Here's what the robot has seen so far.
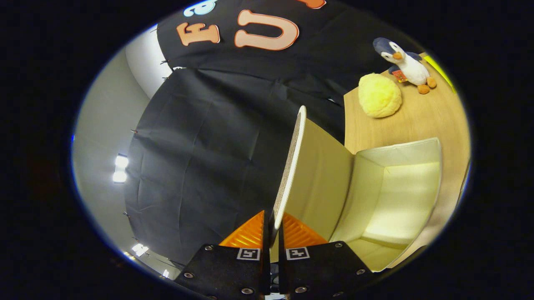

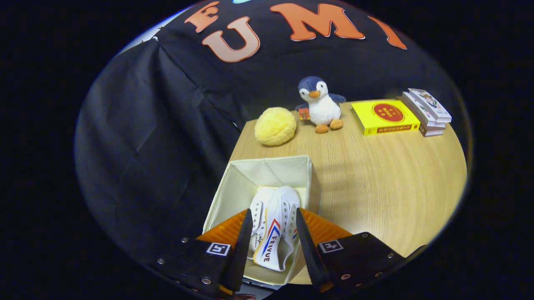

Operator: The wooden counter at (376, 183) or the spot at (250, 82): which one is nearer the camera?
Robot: the wooden counter at (376, 183)
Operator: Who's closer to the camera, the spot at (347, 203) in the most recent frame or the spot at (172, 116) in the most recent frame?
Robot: the spot at (347, 203) in the most recent frame
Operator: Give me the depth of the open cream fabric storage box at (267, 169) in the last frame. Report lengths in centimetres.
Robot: 29.6 centimeters
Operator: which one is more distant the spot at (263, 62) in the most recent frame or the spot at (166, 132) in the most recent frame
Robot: the spot at (166, 132) in the most recent frame
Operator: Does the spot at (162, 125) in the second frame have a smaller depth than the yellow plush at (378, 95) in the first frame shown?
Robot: no
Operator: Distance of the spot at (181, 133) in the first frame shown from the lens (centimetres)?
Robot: 78.1 centimeters
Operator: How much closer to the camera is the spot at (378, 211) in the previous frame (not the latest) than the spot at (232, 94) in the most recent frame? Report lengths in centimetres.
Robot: 55.5 centimeters
